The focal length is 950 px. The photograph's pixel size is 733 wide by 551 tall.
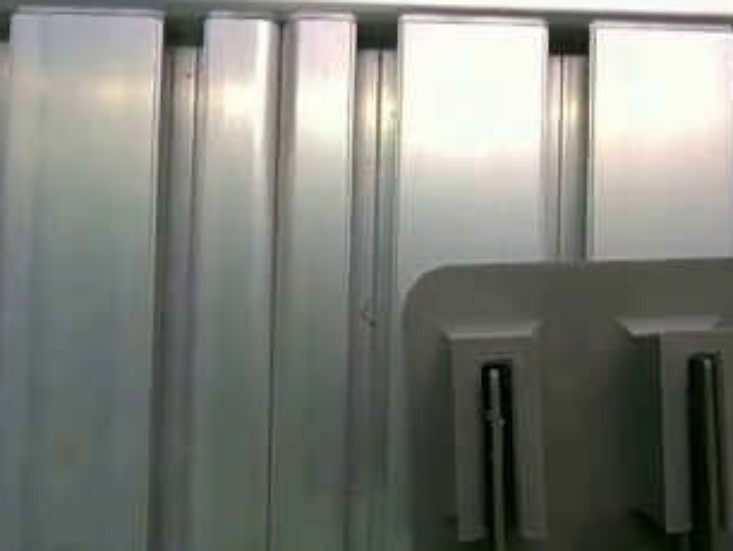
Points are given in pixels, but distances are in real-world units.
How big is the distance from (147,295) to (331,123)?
0.052 m

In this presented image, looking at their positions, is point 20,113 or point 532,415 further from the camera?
point 20,113

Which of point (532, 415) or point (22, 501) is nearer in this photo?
point (532, 415)

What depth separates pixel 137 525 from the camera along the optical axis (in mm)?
194

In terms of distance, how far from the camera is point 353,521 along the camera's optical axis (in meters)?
0.192

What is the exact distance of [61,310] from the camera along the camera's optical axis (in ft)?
0.655

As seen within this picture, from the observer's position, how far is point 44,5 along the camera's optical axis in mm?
206

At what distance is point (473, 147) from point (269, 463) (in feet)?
0.252

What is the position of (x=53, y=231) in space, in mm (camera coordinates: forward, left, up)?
(201, 63, 9)

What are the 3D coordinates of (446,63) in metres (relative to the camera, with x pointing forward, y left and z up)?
(0.197, -0.017, 0.044)

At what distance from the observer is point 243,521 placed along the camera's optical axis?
0.194m

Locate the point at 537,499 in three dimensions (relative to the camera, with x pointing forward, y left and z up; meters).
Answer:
(0.158, -0.029, -0.038)

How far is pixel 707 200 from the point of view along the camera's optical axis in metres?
0.189

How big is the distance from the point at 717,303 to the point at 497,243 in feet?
0.150

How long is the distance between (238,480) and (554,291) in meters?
0.075

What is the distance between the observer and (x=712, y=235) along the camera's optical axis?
0.188 m

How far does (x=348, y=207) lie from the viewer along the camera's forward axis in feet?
0.647

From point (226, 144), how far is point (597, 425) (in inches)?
3.73

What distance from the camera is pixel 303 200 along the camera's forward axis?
7.79 inches

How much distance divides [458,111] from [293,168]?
0.036 m
